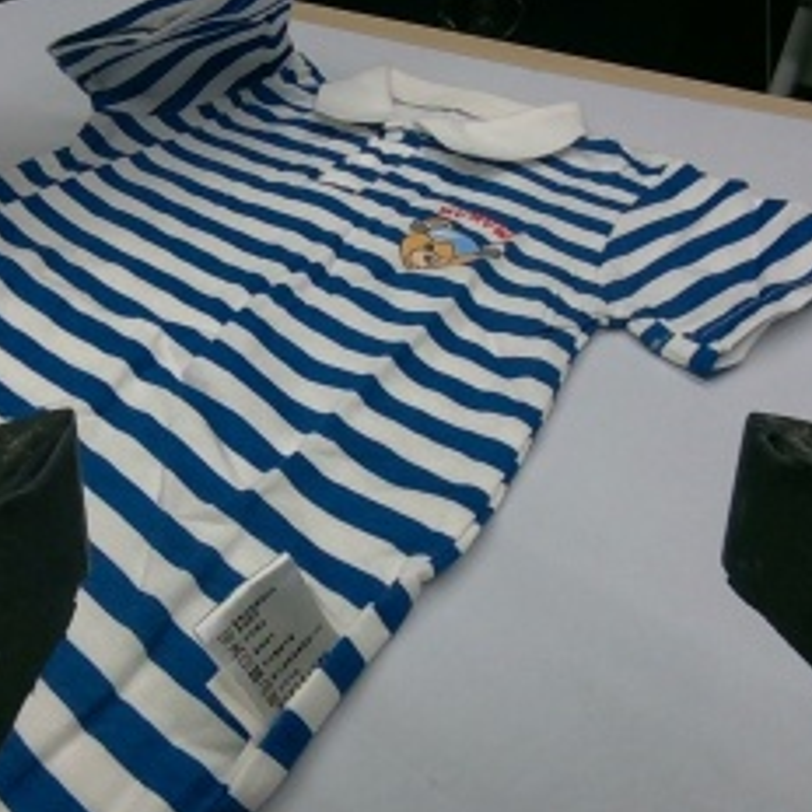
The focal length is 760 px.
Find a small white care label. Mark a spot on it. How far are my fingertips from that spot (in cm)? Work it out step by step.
Where the fingertips would meet: at (398, 442), depth: about 11.2 cm
Small white care label: at (274, 645), depth: about 15.4 cm
Forward = object depth - fingertip depth = 15.4 - 11.2 = 4.2 cm
Right of the fingertips: about -2.2 cm
Down from the fingertips: about 4.4 cm
Straight-line distance = sqrt(forward^2 + right^2 + down^2) = sqrt(4.2^2 + (-2.2)^2 + 4.4^2) = 6.5 cm
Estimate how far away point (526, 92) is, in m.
0.413
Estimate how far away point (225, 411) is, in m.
0.224
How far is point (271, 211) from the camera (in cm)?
31.5
